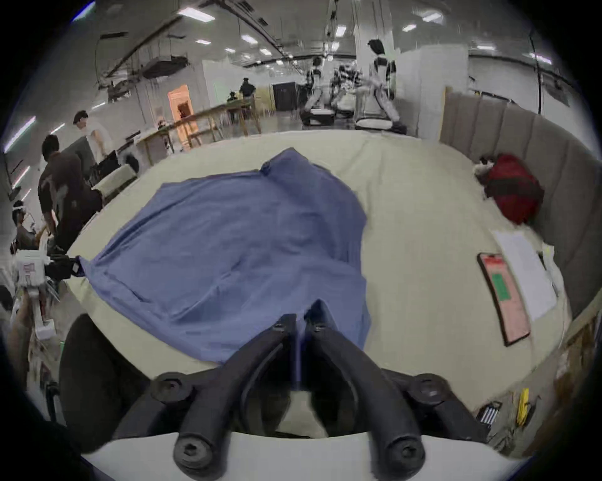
Which one is more in the foreground, point x=215, y=127 or point x=195, y=186?
Point x=195, y=186

Which one is more in the foreground, point x=215, y=99 or point x=168, y=180?
Point x=168, y=180

Which one is more in the foreground, point x=254, y=321 or point x=421, y=270?
Point x=254, y=321

How far back from the lens is point x=387, y=248?
0.239 meters

Could you work out the distance between point x=195, y=186 and point x=215, y=127?
2.974 meters

